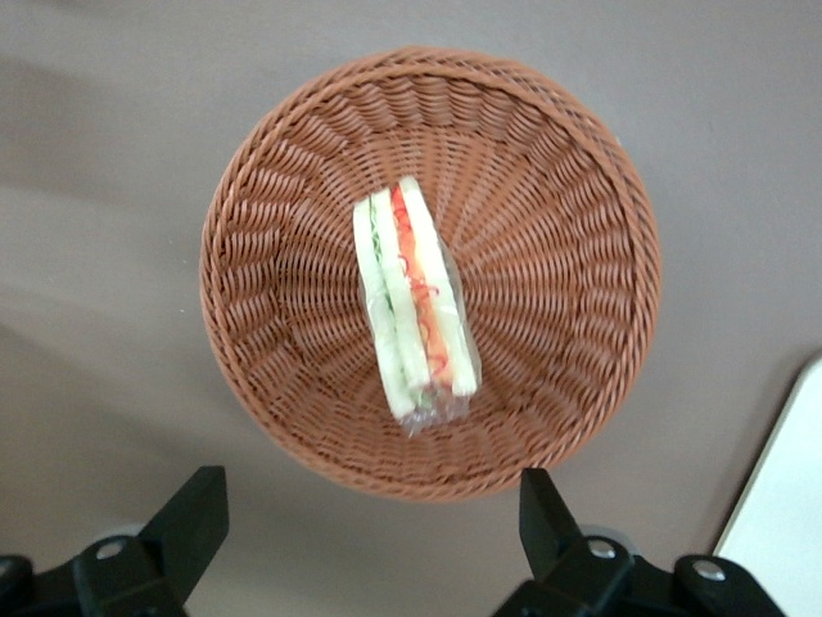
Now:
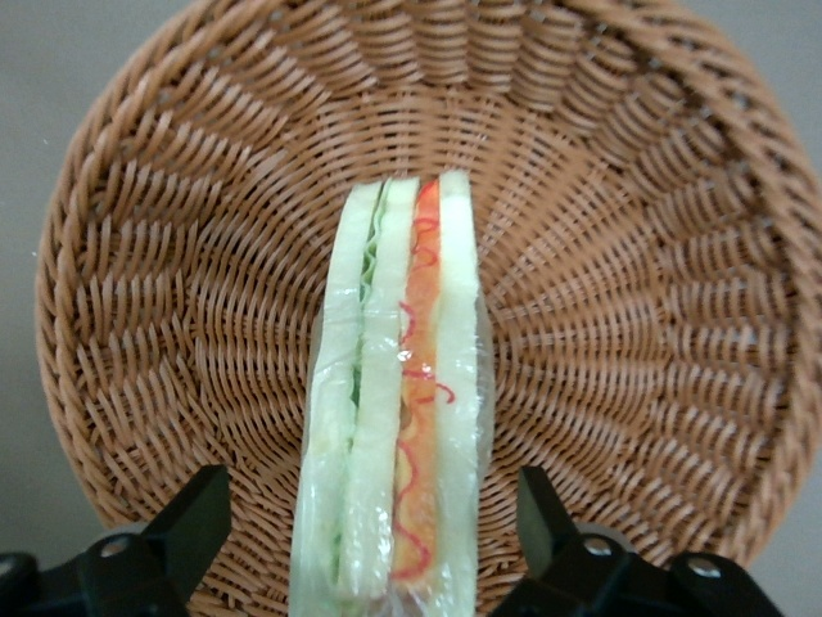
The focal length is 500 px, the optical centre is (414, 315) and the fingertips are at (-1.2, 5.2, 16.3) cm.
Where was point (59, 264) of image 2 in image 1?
[214, 299]
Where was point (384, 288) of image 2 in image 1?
[388, 251]
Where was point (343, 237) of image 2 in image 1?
[358, 235]
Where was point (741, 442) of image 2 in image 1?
[619, 333]
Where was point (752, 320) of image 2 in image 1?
[617, 261]
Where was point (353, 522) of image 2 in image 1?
[407, 359]
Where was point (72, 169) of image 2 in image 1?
[206, 246]
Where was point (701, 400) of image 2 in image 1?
[598, 312]
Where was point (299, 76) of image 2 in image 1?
[305, 156]
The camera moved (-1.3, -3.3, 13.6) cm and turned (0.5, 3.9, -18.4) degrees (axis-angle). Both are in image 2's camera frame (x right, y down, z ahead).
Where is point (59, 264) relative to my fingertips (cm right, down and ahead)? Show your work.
Match in image 1: (214, 299)
Lens distortion: small
Without the rotation = (214, 299) rotated by (-0.5, -3.9, 18.4) degrees = (189, 233)
Shift in x = 189 - 59 = 130 px
Pixels from centre = 189 - 414 = -225 px
Depth = (focal length * move right - pixels from centre * move ahead) / shift = (500 * (-1.3) - (-225) * 13.6) / 130 = (-650 - (-3060)) / 130 = 2410 / 130 = 18.5 cm
Right of the camera: about -13.3 cm
Down from the camera: about -1.9 cm
Offset = (right, down, depth) - fingertips = (-13.3, -1.9, 18.5) - (-1.2, 5.2, 16.3) = (-12.1, -7.1, 2.2) cm
Between the fingers? no
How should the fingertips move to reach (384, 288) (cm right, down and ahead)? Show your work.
Match in image 1: (388, 251)
Lens distortion: small
Without the rotation = (388, 251) rotated by (-0.5, -3.9, 18.4) degrees = (375, 245)
Shift in y = 245 - 288 = -43 px
Pixels from centre = 245 - 315 = -70 px
Depth = (focal length * move down - pixels from centre * move ahead) / shift = (500 * (-3.3) - (-70) * 13.6) / (-43) = (-1650 - (-952)) / (-43) = -698 / (-43) = 16.2 cm
Right of the camera = (x - centre x) * depth / focal length = (384 - 414) * 16.2 / 500 = -1.0 cm
Down from the camera = (y - centre y) * depth / focal length = (288 - 315) * 16.2 / 500 = -0.9 cm
Offset = (right, down, depth) - fingertips = (-1.0, -0.9, 16.2) - (-1.2, 5.2, 16.3) = (0.2, -6.1, -0.1) cm
Between the fingers? no
